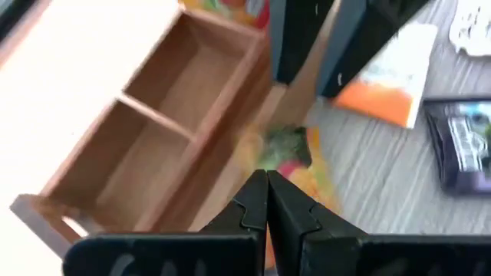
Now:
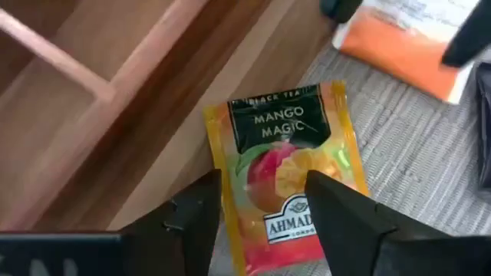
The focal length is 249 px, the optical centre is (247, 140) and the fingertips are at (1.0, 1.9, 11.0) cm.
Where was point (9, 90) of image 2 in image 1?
[133, 144]
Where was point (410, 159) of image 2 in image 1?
[387, 172]
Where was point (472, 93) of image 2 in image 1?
[424, 122]
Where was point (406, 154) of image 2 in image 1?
[383, 169]
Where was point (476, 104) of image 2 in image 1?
[429, 129]
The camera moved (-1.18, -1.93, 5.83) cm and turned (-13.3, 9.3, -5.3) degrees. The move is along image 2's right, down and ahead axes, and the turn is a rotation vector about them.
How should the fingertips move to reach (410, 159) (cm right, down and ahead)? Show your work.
In image 1: (387, 172)
Lens distortion: small
Corrected for the turn = (387, 172) rotated by (13.3, -9.3, 5.3) degrees = (336, 124)
Parallax in x = 336 - 410 = -74 px
Pixels from centre = 336 - 247 = 89 px
Depth = (focal length × move right - pixels from centre × move ahead) / parallax = (249 × (-1.18) - 89 × 5.83) / (-74) = (-293.82 - 518.87) / (-74) = -812.69 / (-74) = 11.0 cm
Right of the camera = (x - centre x) × depth / focal length = (410 - 247) × 11.0 / 249 = 7.2 cm
Down from the camera = (y - centre y) × depth / focal length = (159 - 140) × 11.0 / 249 = 0.8 cm
Offset = (right, down, depth) - fingertips = (7.2, 0.8, 11.0) - (1.0, 1.9, 11.0) = (6.2, -1.1, 0.0) cm
Between the fingers? no
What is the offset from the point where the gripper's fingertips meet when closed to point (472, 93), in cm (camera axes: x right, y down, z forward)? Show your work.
In image 1: (424, 122)
Lens distortion: small
Corrected for the turn = (424, 122) rotated by (13.3, -9.3, 5.3) degrees = (377, 80)
Parallax in x = 377 - 472 = -95 px
Pixels from centre = 377 - 247 = 130 px
Depth = (focal length × move right - pixels from centre × move ahead) / parallax = (249 × (-1.18) - 130 × 5.83) / (-95) = (-293.82 - 757.9) / (-95) = -1051.72 / (-95) = 11.1 cm
Right of the camera ≈ 10.2 cm
Down from the camera ≈ -2.1 cm
Offset = (right, down, depth) - fingertips = (10.2, -2.1, 11.1) - (1.0, 1.9, 11.0) = (9.2, -4.0, 0.1) cm
Between the fingers? no
